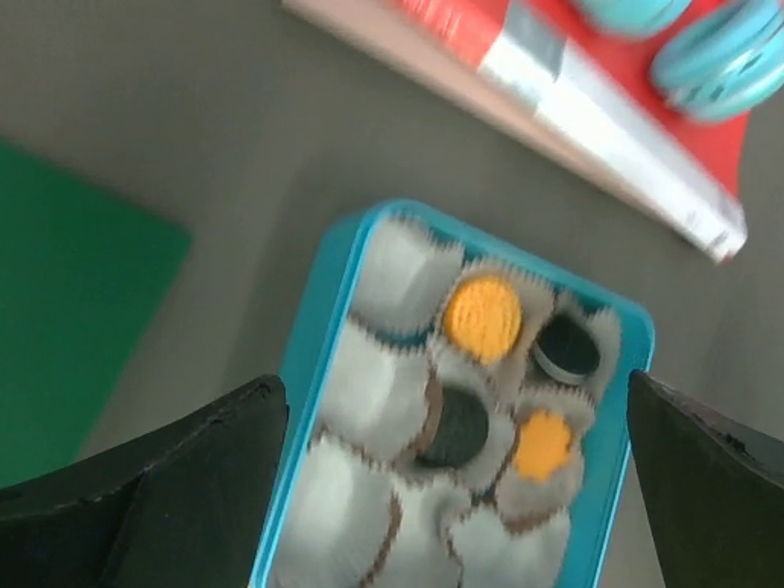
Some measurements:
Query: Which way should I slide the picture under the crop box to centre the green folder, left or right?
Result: right
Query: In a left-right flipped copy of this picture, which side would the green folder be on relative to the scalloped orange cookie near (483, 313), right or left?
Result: right
